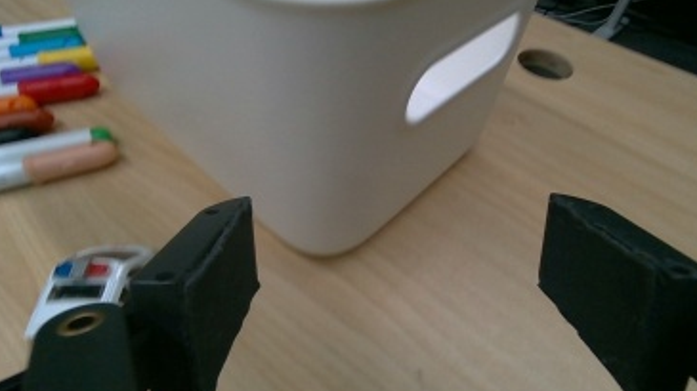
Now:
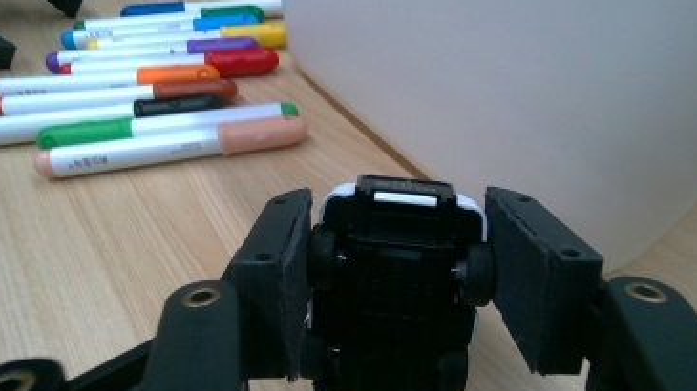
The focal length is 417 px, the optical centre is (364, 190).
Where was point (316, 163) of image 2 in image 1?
[127, 181]
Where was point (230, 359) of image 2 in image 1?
on the gripper
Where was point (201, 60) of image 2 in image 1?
[14, 90]
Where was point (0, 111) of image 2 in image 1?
out of view
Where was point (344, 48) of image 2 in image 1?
[132, 78]
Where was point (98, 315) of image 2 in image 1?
out of view
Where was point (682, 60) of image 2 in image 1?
[285, 107]
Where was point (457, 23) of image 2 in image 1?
[177, 69]
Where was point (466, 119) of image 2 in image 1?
[215, 141]
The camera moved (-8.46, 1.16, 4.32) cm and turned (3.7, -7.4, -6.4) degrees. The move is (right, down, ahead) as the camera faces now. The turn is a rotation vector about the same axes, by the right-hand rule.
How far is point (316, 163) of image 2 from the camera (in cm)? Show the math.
Same point in image 1: (127, 181)
Lens distortion: small
Without the rotation = (127, 181) rotated by (-3.7, 7.4, 6.4) degrees = (195, 186)
Disparity in x = 195 − 316 = -121 px
Pixels from centre = 195 − 364 = -169 px
Depth = (focal length × move right − pixels from centre × move ahead) ÷ disparity = (417 × (-8.46) − (-169) × 4.32) ÷ (-121) = (-3527.82 − (-730.08)) ÷ (-121) = -2797.74 ÷ (-121) = 23.1 cm
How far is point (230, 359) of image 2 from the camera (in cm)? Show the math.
Same point in image 1: it moves with the camera, so can't triangulate
Depth ≈ 5.4 cm
